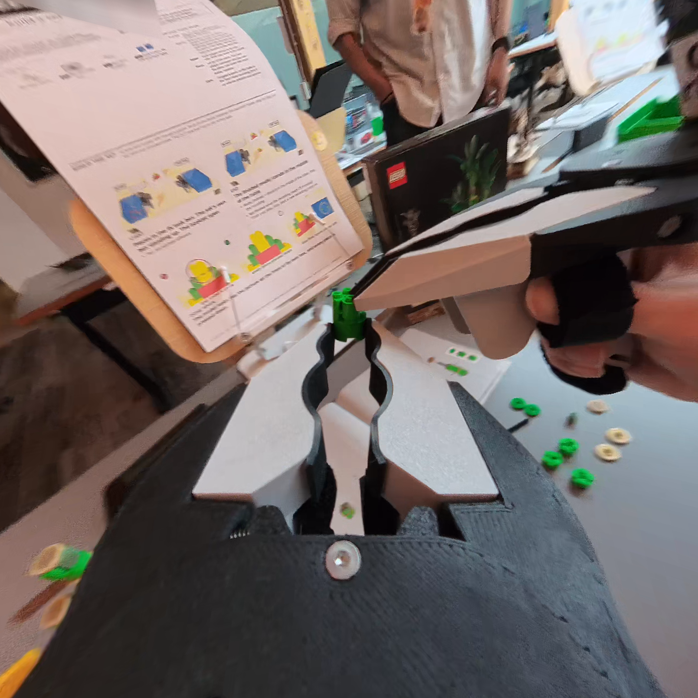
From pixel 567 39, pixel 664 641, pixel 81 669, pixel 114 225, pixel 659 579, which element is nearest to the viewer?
pixel 81 669

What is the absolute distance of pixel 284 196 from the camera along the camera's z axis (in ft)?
1.374

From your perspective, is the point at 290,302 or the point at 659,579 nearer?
the point at 659,579

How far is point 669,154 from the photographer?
0.106m

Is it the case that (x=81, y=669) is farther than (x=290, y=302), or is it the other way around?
(x=290, y=302)

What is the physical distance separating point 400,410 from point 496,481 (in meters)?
0.028

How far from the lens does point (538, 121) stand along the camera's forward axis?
3.470 meters

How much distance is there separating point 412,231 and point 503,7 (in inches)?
40.16

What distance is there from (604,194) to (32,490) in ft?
7.649

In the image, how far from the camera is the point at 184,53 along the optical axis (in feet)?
1.188

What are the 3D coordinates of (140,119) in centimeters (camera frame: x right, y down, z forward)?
(-23.3, -25.6, 33.9)

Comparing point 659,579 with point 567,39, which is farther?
point 567,39

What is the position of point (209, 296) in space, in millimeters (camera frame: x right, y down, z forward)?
(-177, -66, 384)

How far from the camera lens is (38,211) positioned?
3.075m

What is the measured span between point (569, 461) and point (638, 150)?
294mm

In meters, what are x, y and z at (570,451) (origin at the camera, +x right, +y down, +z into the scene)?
(0.228, 0.105, 0.304)

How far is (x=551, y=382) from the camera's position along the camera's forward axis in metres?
0.377

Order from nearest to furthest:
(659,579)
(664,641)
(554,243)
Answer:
(554,243), (664,641), (659,579)

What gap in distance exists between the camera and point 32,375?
252.8 centimetres

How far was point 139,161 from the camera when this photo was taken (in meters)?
0.338

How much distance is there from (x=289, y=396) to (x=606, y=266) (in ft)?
0.383

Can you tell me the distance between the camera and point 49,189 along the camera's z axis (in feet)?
9.951

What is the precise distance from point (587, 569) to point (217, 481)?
7.3cm
